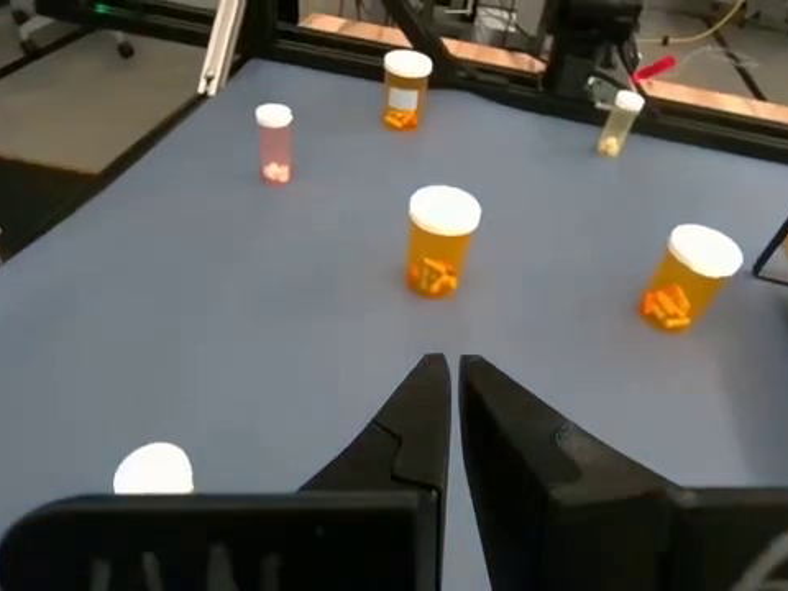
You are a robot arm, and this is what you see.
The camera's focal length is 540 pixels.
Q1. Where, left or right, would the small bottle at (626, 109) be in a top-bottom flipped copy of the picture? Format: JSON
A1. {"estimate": "right"}

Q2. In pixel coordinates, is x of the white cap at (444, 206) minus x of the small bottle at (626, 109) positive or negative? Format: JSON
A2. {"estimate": "negative"}

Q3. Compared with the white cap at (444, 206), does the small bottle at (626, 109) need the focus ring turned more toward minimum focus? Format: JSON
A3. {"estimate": "no"}

